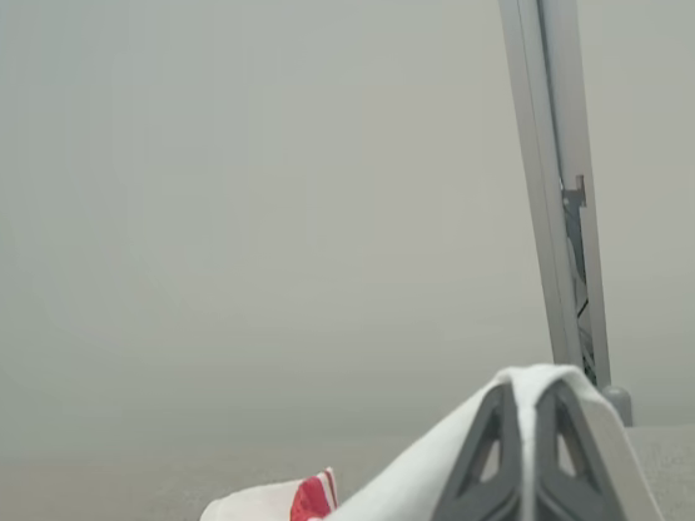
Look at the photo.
between point (267, 327) and point (430, 105) which is further from camera
Options: point (430, 105) | point (267, 327)

point (267, 327)

Can you estimate how far point (654, 155) is from point (167, 89)?
Options: 0.33 m | 0.54 m

0.54 m

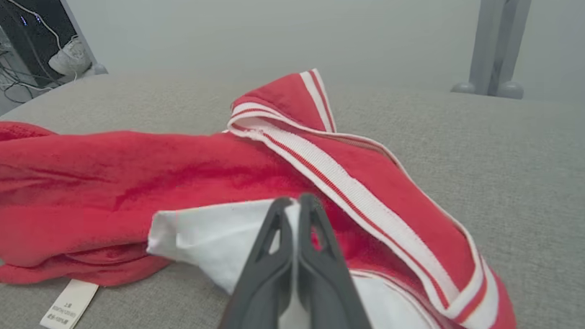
between point (171, 155) and point (490, 115) which is further from camera
Options: point (171, 155) | point (490, 115)

point (490, 115)

Can you estimate how far point (130, 99) is from point (171, 155)?
Options: 0.30 m | 0.14 m

0.30 m

